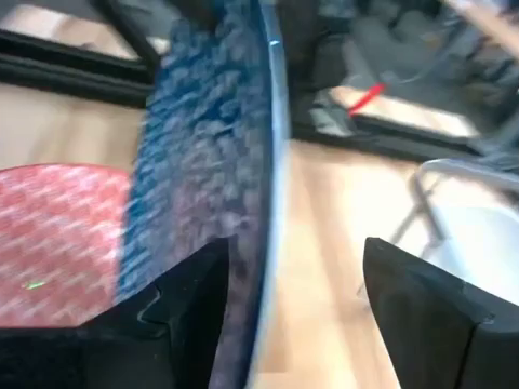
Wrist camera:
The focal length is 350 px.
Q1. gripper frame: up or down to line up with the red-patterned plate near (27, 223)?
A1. Down

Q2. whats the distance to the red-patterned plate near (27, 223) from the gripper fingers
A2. About 21.9 cm

